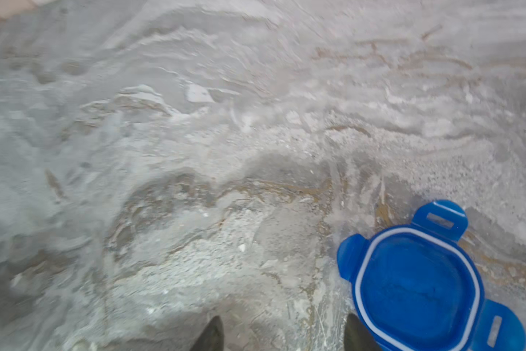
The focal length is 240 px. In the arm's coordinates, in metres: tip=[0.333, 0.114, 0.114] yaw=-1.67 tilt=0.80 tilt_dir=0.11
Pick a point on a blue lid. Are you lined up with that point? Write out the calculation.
Blue lid: at (419, 292)
Where the gripper would land if lowered straight down: (315, 303)
Gap right in the image ≈ 0.079 m
Gap up in the image ≈ 0.009 m
Image right, in the arm's axes = (cos(yaw), sin(yaw)) = (cos(-1.67), sin(-1.67)) = (-0.099, -0.995)
Image up, in the arm's axes = (-sin(yaw), cos(yaw)) = (0.995, -0.099)
Move = gap right × image right + gap up × image up = 0.079 × (-0.099, -0.995) + 0.009 × (0.995, -0.099) = (0.001, -0.079) m
Goal = tip + move = (0.333, 0.114) + (0.001, -0.079) = (0.334, 0.035) m
Distance to move = √(0.001² + (-0.079)²) = 0.079 m
Lined up (within 0.02 m)? 0.079 ≥ 0.02, so no
